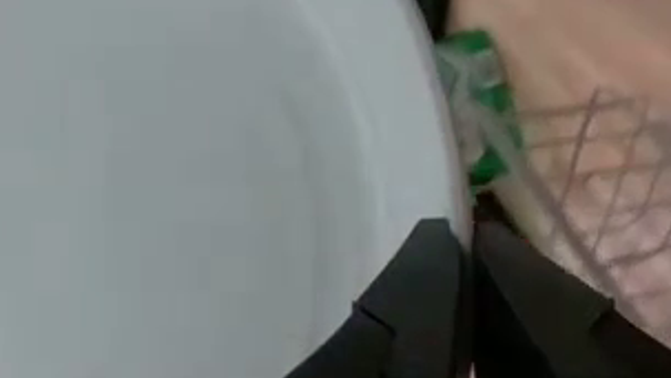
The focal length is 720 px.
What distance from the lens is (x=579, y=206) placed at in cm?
58.5

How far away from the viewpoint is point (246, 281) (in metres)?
0.143

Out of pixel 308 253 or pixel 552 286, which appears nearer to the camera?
pixel 552 286

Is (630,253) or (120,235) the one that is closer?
(120,235)

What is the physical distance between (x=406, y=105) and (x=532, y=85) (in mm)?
524

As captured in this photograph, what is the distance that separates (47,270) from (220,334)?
4.2 cm

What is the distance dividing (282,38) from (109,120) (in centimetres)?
4.3

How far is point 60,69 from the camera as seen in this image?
15.1cm

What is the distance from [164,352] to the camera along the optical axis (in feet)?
0.493

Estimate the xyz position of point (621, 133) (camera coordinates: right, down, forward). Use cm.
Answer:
(20.5, -3.9, 49.7)

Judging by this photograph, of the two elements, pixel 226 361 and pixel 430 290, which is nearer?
pixel 430 290

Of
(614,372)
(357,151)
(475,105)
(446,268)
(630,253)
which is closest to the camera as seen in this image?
(614,372)

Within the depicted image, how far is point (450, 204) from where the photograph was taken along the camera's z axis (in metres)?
0.105

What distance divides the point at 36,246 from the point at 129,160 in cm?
2.9

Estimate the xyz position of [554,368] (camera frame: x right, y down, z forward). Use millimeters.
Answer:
(19, 16, 63)

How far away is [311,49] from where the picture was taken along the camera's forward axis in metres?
0.128

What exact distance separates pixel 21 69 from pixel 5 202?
0.094 ft

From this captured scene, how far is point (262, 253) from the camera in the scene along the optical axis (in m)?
0.141

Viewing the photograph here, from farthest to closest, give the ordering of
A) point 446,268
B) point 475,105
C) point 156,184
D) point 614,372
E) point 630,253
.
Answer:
point 475,105
point 630,253
point 156,184
point 446,268
point 614,372

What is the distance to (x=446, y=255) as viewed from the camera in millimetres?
89

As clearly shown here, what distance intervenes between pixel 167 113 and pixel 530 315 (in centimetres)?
9.4

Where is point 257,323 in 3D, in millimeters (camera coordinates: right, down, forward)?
(-15, 26, 143)

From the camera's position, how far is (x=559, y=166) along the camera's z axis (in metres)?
0.600
